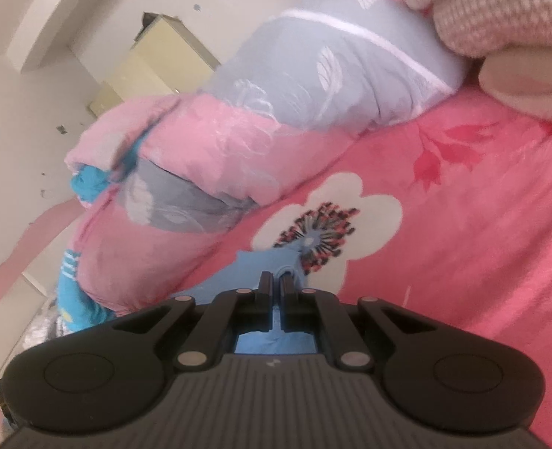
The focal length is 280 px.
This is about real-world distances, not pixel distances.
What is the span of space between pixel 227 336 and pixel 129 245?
1.694 feet

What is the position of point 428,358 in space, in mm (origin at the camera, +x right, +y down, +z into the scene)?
(36, 32, 52)

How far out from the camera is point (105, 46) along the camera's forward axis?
6.345ft

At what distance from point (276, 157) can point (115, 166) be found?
14.17 inches

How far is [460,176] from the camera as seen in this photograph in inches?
9.07

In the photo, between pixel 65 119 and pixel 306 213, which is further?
pixel 65 119

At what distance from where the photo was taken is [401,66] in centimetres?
29.3

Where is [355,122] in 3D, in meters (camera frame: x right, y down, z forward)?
(0.115, -0.146, 0.371)

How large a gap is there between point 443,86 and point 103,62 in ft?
9.753

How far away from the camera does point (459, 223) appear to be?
0.644ft

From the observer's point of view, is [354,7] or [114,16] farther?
[114,16]

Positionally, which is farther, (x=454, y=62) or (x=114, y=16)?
(x=114, y=16)

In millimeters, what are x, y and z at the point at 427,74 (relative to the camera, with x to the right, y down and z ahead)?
(207, -201, 294)

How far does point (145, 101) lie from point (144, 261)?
0.401 meters

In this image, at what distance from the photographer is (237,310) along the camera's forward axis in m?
0.090

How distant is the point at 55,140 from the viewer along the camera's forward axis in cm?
149.9

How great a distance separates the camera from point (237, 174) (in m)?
0.429

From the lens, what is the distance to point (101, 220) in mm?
572

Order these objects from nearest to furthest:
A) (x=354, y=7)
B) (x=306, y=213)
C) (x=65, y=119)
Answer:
(x=354, y=7) → (x=306, y=213) → (x=65, y=119)

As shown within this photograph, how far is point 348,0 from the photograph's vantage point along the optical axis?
10.52 inches

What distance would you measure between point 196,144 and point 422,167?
1.078ft

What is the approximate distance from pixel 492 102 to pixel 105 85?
2498 mm

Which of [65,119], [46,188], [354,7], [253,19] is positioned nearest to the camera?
[354,7]
